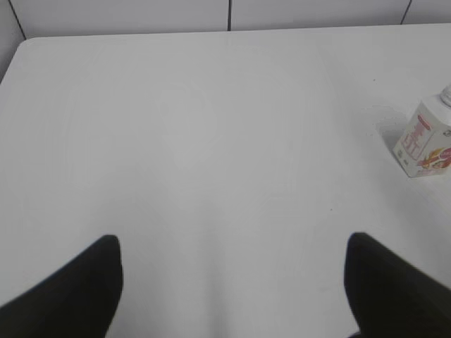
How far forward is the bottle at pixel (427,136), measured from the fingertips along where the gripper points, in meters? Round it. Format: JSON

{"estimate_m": 0.30}

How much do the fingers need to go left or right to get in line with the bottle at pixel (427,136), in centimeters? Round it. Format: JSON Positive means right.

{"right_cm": 24}

